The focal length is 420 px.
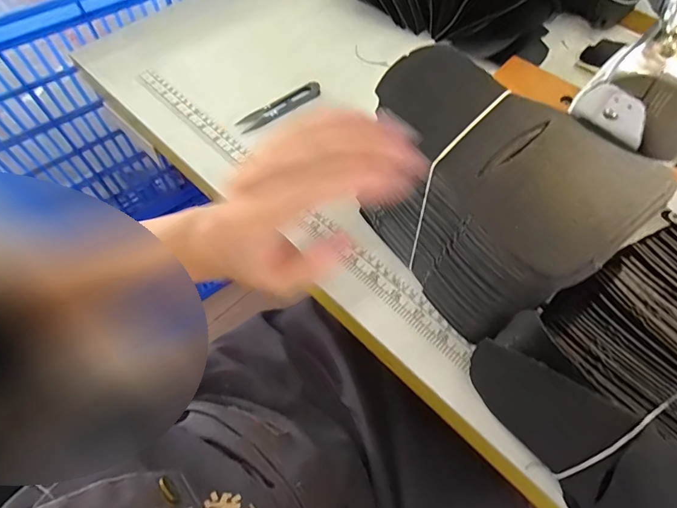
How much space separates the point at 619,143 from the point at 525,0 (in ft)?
1.005

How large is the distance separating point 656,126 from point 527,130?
68mm

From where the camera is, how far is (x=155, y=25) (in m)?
0.551

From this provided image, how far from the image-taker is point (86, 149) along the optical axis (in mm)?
689

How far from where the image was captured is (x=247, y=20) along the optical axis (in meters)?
0.535

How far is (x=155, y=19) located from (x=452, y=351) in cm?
55.4

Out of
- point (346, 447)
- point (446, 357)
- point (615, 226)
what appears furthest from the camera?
point (346, 447)

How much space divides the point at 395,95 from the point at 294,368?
0.316 meters

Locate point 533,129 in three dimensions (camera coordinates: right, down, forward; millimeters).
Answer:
(121, -77, 252)

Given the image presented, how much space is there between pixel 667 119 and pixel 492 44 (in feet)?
0.958

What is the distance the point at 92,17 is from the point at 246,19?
0.209m

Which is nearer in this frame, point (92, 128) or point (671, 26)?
point (671, 26)

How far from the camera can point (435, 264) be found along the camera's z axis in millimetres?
313

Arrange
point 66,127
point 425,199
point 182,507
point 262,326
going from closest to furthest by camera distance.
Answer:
point 182,507, point 425,199, point 262,326, point 66,127

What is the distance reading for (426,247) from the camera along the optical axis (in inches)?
12.44

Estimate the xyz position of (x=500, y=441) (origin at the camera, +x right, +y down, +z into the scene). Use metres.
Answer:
(0.117, 0.135, 0.293)

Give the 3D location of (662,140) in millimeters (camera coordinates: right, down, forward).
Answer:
(188, -66, 232)

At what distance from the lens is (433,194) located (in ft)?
0.909

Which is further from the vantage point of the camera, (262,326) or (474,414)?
(262,326)

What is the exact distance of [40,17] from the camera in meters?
0.522

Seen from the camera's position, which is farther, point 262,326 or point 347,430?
point 262,326

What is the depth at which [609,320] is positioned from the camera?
251mm

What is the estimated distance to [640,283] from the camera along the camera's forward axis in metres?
0.260
